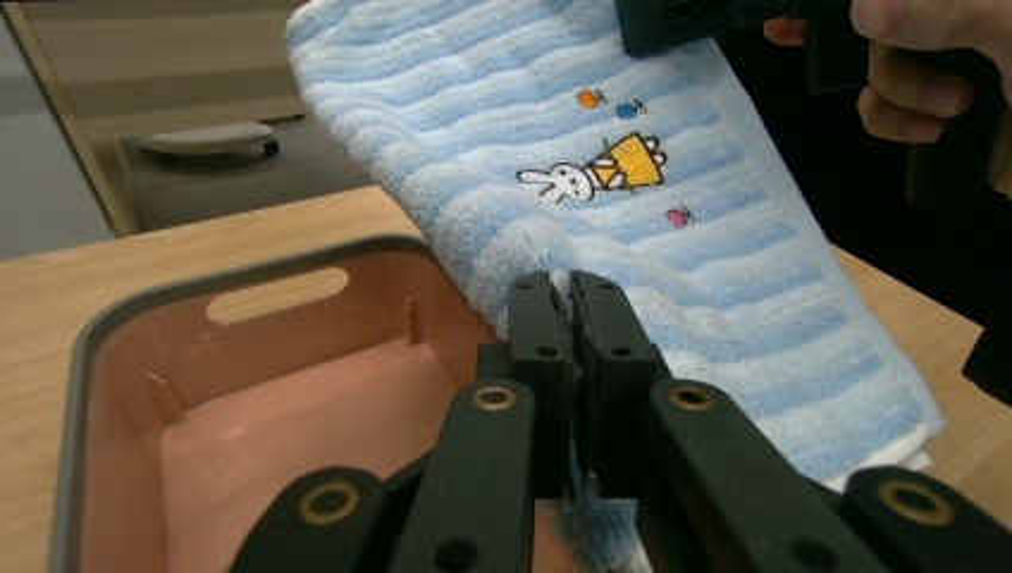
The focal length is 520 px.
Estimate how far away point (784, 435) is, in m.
0.15
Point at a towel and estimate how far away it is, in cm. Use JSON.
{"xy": [566, 156], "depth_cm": 18.6}
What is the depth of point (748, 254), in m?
0.18
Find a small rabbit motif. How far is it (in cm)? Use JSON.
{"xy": [624, 168], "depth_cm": 18.3}
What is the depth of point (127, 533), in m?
0.22
